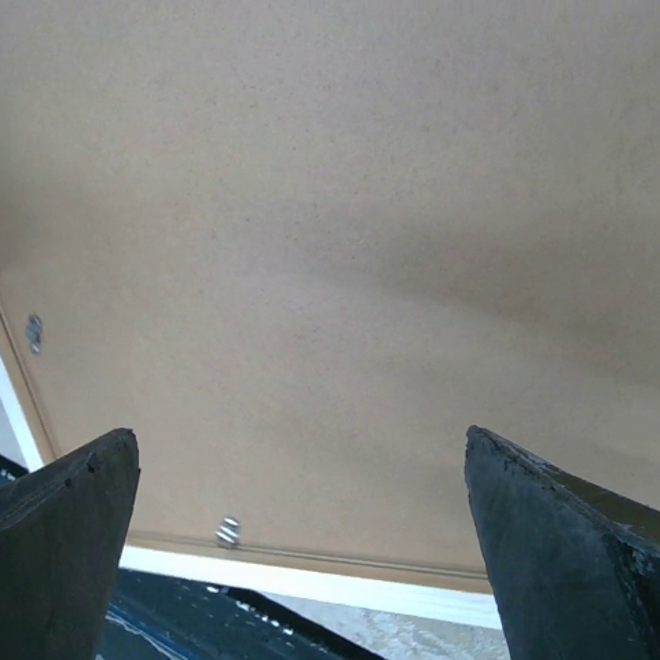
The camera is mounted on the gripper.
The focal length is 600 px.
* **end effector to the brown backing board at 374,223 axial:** 0.082 m
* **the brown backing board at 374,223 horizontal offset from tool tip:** Right by 0.025 m
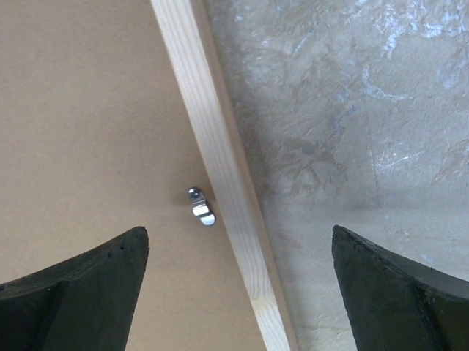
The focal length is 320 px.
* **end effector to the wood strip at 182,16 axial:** 0.054 m
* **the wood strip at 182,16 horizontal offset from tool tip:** Left by 0.023 m
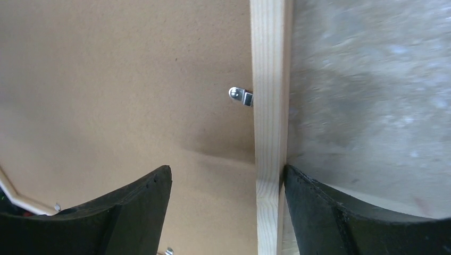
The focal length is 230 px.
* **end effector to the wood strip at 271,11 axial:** 0.029 m
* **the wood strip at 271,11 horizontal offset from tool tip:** Right by 0.021 m
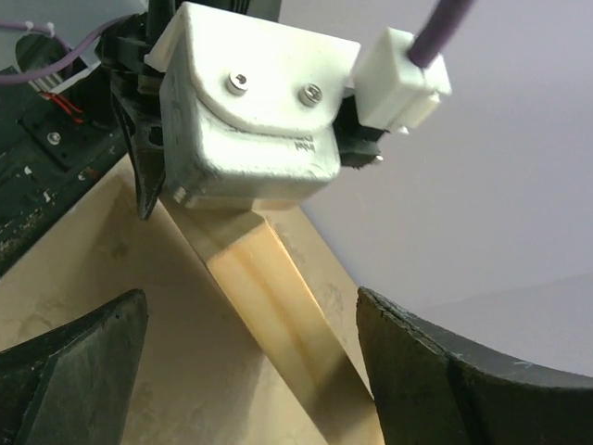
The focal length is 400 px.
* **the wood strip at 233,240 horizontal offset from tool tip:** Left by 0.004 m
